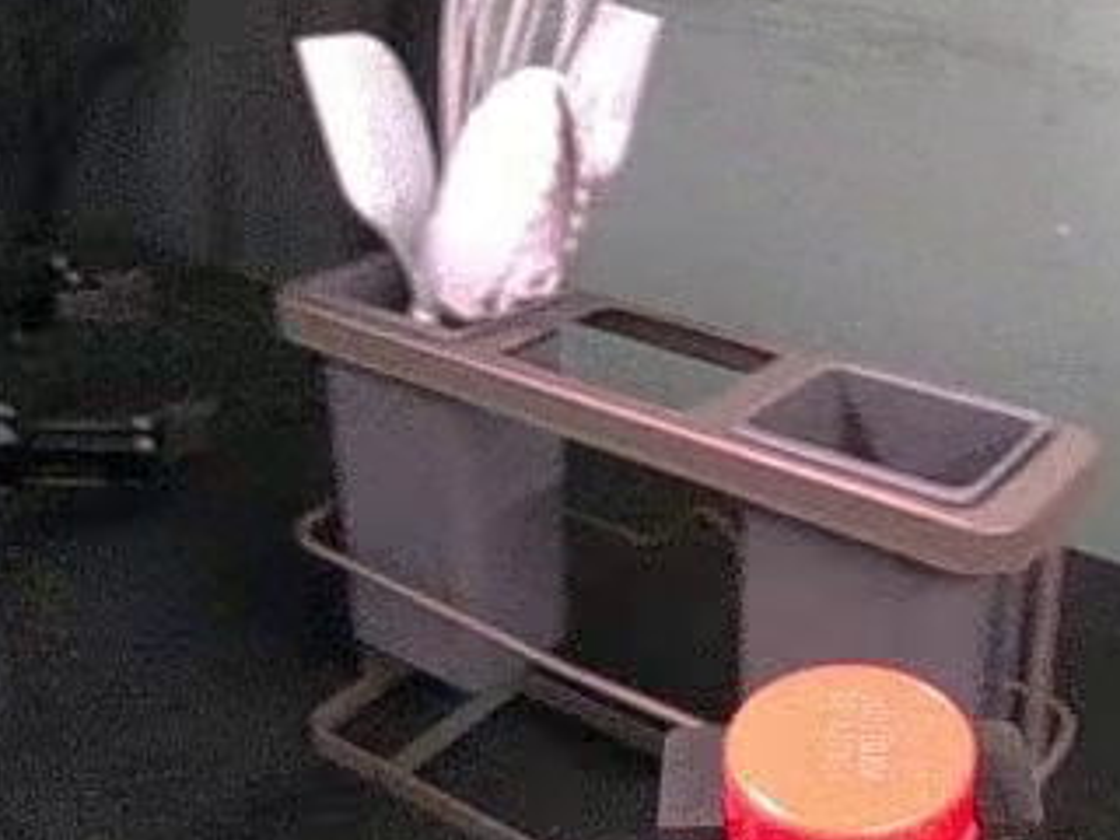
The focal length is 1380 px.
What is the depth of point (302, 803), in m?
0.432
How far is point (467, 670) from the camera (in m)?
0.415
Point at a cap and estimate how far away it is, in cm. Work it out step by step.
Position in the image: (855, 834)
Edge pixels: (726, 829), (974, 829)
Size in the image = 974 - 726 = 248 px
Actual size: about 2.5 cm
Depth = focal length * actual size / size in the image = 1380 * 2.5 / 248 = 13.9 cm
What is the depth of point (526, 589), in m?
0.422
